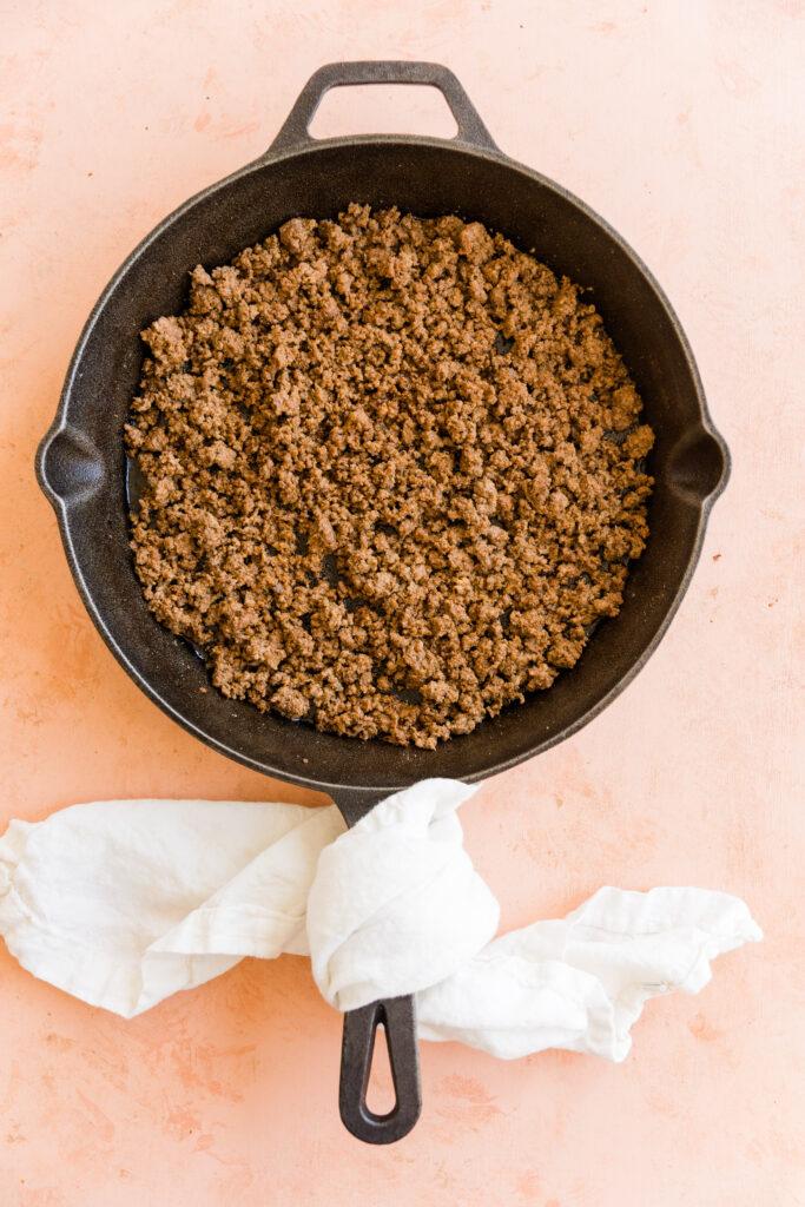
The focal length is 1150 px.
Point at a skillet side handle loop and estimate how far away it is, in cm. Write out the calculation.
Pixel: (382, 77)
Edges: (297, 100), (468, 98)
Apparent span = √((468 - 297)² + (100 - 98)²) = 171 px
Actual span ≈ 7.6 cm
Distance = focal length · actual span / apparent span = 1150 · 7.6 / 171 = 51.1 cm
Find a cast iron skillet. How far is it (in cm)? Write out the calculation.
Pixel: (101, 467)
Edges: (355, 1134), (391, 68)
Apparent span = √((391 - 355)² + (1134 - 68)²) = 1067 px
Actual span ≈ 50.6 cm
Distance = focal length · actual span / apparent span = 1150 · 50.6 / 1067 = 54.5 cm
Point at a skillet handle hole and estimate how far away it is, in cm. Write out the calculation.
Pixel: (383, 111)
Edges: (315, 112), (449, 111)
Apparent span = √((449 - 315)² + (112 - 111)²) = 134 px
Actual span ≈ 6.7 cm
Distance = focal length · actual span / apparent span = 1150 · 6.7 / 134 = 57.5 cm
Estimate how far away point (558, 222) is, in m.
0.547
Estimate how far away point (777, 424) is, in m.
0.583
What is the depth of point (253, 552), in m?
0.552
